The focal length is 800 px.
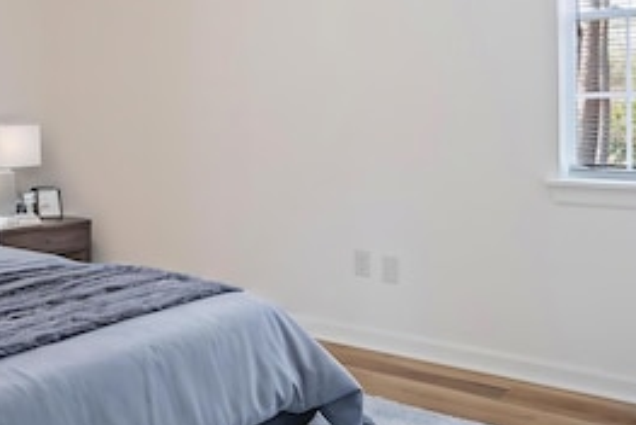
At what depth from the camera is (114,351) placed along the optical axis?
7.57ft

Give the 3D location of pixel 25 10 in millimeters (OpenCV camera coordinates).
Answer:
(-1943, -1334, 5010)

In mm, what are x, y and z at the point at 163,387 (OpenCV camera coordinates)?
(-457, 500, 2371)

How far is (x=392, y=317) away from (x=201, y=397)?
175 centimetres

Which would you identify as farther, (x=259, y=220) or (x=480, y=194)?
(x=259, y=220)

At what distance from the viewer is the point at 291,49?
420cm

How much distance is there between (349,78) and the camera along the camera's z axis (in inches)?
159

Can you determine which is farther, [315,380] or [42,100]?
[42,100]

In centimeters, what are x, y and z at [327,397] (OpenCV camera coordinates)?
(2, 63, 293)

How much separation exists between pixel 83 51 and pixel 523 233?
2.94 metres

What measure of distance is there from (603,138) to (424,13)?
96 cm

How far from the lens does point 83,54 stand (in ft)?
16.3

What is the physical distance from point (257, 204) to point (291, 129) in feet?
1.56

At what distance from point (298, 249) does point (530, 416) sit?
4.83ft

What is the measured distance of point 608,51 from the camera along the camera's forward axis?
3.52 metres

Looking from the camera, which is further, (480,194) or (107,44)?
(107,44)

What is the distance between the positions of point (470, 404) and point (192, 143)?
2.12 metres

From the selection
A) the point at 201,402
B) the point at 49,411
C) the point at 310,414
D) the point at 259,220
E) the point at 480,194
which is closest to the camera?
the point at 49,411

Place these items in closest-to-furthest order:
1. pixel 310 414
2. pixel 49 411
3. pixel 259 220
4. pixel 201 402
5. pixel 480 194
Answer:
pixel 49 411 < pixel 201 402 < pixel 310 414 < pixel 480 194 < pixel 259 220

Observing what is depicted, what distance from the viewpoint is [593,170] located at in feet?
11.9

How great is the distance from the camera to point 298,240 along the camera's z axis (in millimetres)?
4340

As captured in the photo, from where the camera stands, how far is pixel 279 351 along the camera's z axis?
111 inches

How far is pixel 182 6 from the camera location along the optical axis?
179 inches
